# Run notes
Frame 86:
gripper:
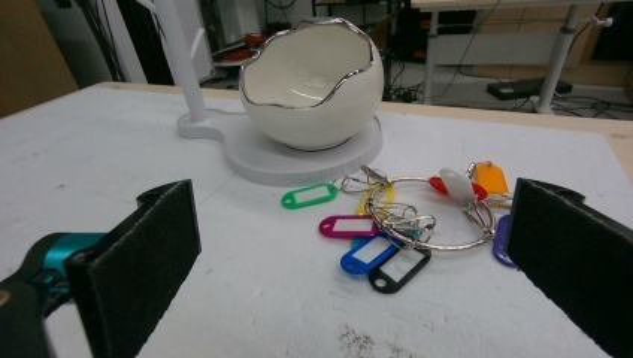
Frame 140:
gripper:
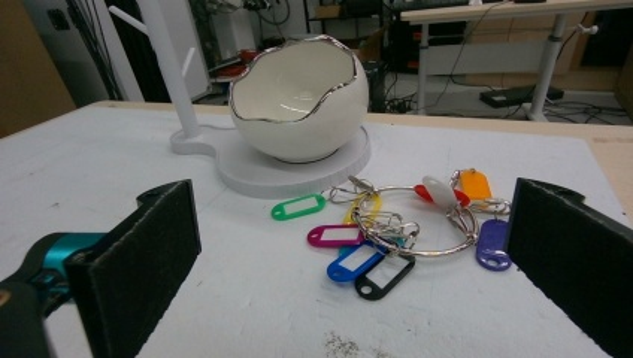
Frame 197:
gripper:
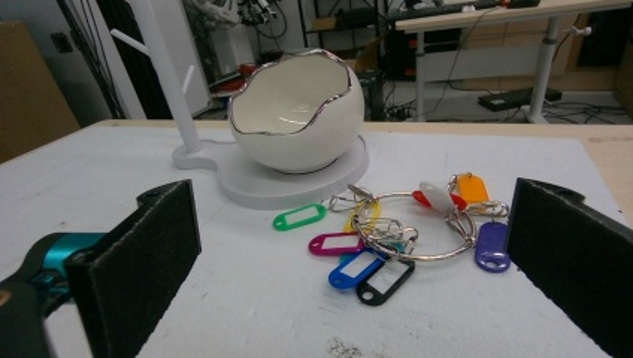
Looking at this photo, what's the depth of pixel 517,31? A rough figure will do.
Roughly 193 cm.
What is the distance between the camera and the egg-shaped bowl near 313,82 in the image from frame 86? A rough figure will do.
35 cm or so.
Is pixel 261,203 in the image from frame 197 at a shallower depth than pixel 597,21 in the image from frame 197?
Yes
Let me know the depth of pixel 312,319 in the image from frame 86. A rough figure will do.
Somewhere near 18 cm.
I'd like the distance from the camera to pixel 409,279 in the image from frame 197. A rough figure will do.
Around 21 cm.
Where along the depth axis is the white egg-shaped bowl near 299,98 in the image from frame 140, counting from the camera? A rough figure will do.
I'd estimate 36 cm.
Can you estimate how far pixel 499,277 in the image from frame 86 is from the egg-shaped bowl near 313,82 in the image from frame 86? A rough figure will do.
Close to 25 cm.
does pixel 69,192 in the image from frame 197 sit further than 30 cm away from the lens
Yes
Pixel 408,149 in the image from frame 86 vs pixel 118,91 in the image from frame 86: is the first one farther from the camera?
No
